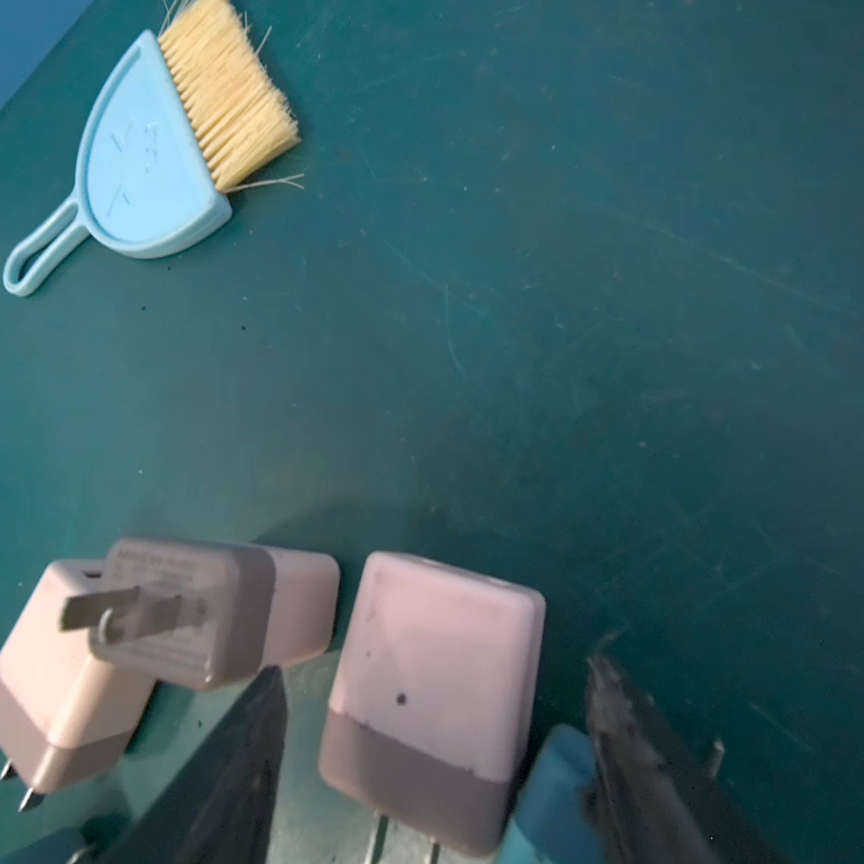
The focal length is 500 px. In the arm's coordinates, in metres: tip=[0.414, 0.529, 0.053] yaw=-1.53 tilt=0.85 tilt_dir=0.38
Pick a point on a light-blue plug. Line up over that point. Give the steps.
Light-blue plug: at (550, 809)
Where the gripper would land: (427, 706)
Offset right in the image ≈ 0.022 m
Offset up in the image ≈ -0.014 m
Image right, in the arm's axes = (cos(yaw), sin(yaw)) = (cos(-1.53), sin(-1.53)) = (0.041, -0.999)
Image up, in the arm's axes = (-sin(yaw), cos(yaw)) = (0.999, 0.041)
Move = offset right × image right + offset up × image up = 0.022 × (0.041, -0.999) + (-0.014) × (0.999, 0.041) = (-0.013, -0.023) m
Target = tip + move = (0.414, 0.529) + (-0.013, -0.023) = (0.401, 0.506) m
Distance to move = √((-0.013)² + (-0.023)²) = 0.026 m
Lined up to begin with (within 0.02 m)? 0.026 ≥ 0.02, so no
